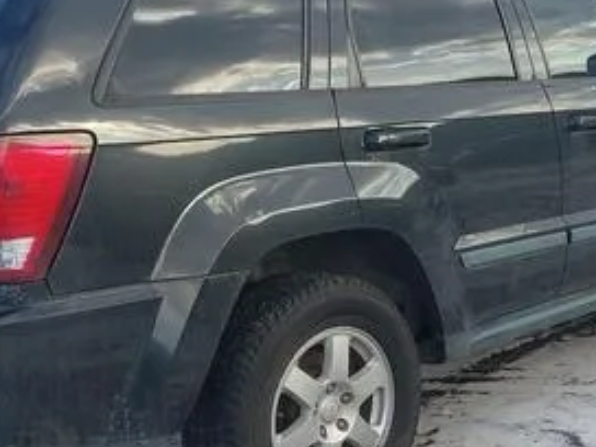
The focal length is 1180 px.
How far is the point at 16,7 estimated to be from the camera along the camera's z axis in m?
3.17

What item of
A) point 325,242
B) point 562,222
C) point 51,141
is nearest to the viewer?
point 51,141

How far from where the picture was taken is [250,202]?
3.29 m

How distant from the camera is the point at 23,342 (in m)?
2.97

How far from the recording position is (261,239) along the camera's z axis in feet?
10.8

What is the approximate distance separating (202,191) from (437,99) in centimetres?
102

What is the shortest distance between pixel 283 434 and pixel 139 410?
1.59 ft

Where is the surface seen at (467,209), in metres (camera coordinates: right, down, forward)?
(0.57, -0.05, 3.89)

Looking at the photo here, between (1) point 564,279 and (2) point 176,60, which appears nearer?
(2) point 176,60

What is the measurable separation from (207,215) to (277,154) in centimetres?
31

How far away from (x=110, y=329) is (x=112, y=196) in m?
0.35

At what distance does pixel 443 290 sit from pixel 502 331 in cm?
42

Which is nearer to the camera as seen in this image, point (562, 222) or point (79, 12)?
point (79, 12)

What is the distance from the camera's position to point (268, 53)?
3505 millimetres

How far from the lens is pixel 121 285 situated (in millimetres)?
3091

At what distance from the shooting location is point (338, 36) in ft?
12.1

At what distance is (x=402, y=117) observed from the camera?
3716 mm

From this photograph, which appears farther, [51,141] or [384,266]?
[384,266]

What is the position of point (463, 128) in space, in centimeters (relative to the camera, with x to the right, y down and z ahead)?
(55, -32, 389)

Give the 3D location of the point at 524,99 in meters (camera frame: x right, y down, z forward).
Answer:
(0.81, -0.44, 4.15)

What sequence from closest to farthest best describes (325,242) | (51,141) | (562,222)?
(51,141) → (325,242) → (562,222)

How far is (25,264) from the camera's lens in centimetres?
298

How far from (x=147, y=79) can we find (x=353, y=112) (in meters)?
0.70
